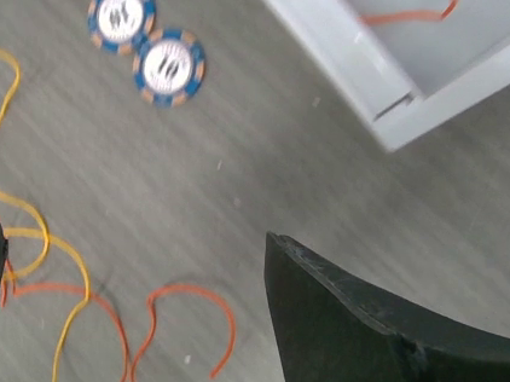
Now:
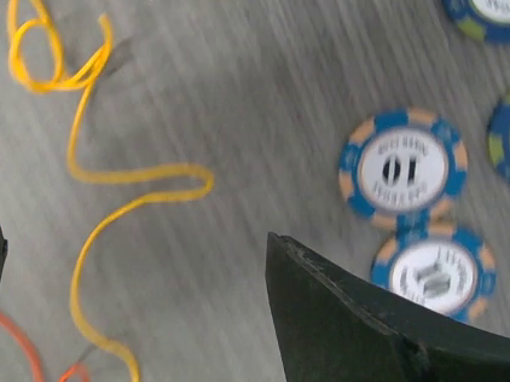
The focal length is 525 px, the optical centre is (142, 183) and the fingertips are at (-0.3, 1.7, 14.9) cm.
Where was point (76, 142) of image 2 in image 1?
out of view
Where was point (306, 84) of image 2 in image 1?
[57, 0]
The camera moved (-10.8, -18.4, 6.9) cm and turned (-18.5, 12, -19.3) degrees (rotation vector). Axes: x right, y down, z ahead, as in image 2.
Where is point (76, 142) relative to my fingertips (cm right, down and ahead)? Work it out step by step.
Same point in image 1: out of view, so can't triangulate
Depth by eye ≈ 19.5 cm
Right of the camera = (x - centre x) * depth / focal length = (76 - 142) * 19.5 / 525 = -2.5 cm
Down from the camera = (y - centre y) * depth / focal length = (142 - 183) * 19.5 / 525 = -1.5 cm
Offset = (right, down, depth) - fingertips = (-2.5, -1.5, 19.5) - (-0.3, 1.7, 14.9) = (-2.2, -3.2, 4.6) cm
Between the fingers? no
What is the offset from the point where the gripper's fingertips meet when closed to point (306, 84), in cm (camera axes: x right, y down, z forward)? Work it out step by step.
Same point in image 1: (57, 0)
Lens distortion: small
Without the rotation = (57, 0) rotated by (18.5, -12, 19.3) degrees = (27, -283)
Disparity in y = -283 - 84 = -367 px
Pixels from centre = -283 - 183 = -466 px
Depth = (focal length * move down - pixels from centre * move ahead) / disparity = (525 * (-18.4) - (-466) * 6.9) / (-367) = (-9660 - (-3215.4)) / (-367) = -6444.6 / (-367) = 17.6 cm
Right of the camera = (x - centre x) * depth / focal length = (306 - 142) * 17.6 / 525 = 5.5 cm
Down from the camera = (y - centre y) * depth / focal length = (84 - 183) * 17.6 / 525 = -3.3 cm
Offset = (right, down, depth) - fingertips = (5.5, -3.3, 17.6) - (-0.3, 1.7, 14.9) = (5.8, -5.0, 2.7) cm
Between the fingers? no
